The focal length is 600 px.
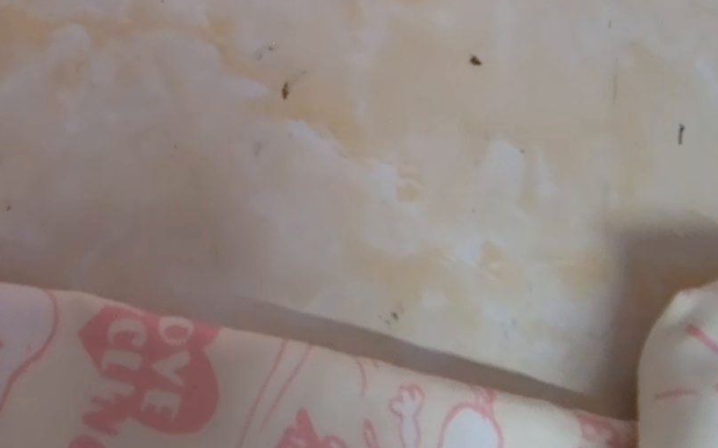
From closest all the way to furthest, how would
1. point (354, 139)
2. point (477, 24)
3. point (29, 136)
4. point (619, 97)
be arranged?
1. point (29, 136)
2. point (354, 139)
3. point (477, 24)
4. point (619, 97)

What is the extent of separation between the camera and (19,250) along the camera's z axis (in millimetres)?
118

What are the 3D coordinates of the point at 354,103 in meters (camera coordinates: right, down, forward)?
(-0.002, -0.030, 0.165)

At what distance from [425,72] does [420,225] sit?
0.135 feet

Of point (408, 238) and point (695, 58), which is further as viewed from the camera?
point (695, 58)

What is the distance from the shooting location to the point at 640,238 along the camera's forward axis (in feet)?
0.666

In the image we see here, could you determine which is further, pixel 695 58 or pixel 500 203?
pixel 695 58

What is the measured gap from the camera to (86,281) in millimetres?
124

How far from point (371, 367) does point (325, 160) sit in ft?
0.156

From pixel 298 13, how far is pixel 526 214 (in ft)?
0.264

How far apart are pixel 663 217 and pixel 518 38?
64mm

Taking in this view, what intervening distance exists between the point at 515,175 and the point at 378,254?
0.160 ft

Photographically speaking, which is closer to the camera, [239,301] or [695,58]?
[239,301]

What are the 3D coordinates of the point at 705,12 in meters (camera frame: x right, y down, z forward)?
(0.109, -0.068, 0.237)

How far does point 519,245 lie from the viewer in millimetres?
183

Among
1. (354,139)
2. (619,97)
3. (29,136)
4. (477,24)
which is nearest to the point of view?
(29,136)

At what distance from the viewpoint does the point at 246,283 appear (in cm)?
14.3

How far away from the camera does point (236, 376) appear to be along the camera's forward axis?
0.427ft

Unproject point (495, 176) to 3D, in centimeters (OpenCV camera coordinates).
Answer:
(3.4, -1.3, 18.3)

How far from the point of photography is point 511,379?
0.173 m

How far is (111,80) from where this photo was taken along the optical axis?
5.26 inches

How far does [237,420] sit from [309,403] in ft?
0.055

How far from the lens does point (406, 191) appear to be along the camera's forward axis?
6.62 inches
